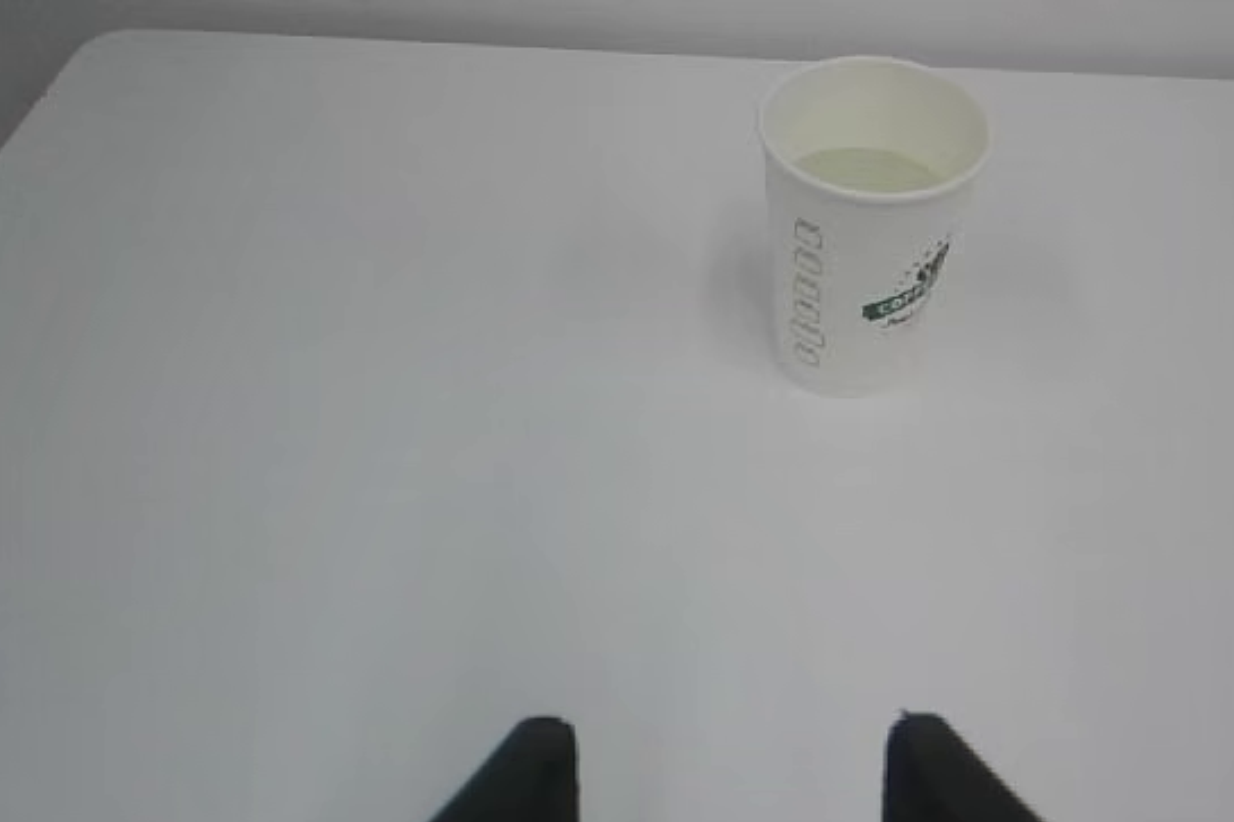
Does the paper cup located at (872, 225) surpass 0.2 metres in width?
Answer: Nope.
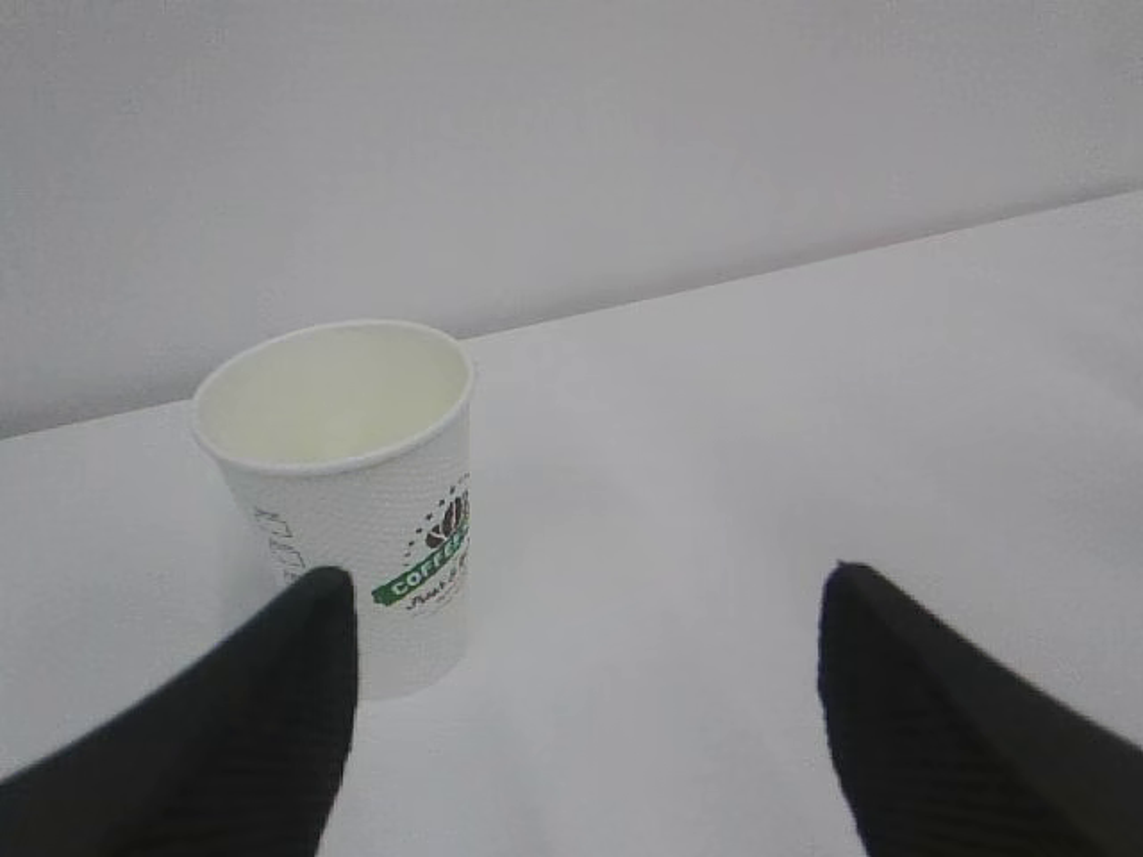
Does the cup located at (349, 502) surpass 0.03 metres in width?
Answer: Yep.
